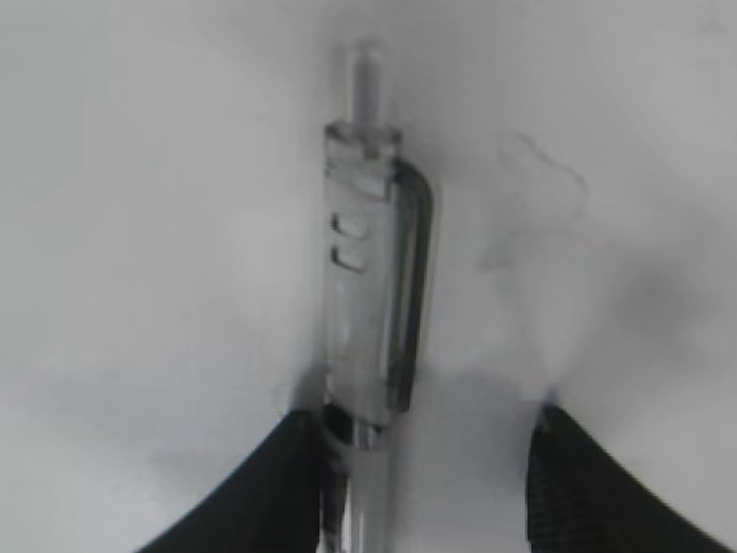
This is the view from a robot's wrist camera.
the pen located at x=367, y=386 z distance from camera: 105 millimeters.
the pen located at x=367, y=386 lateral offset relative to the gripper: 9 millimeters to the left.
the pen located at x=367, y=386 vertical offset from gripper line, tool frame: 16 millimeters up.
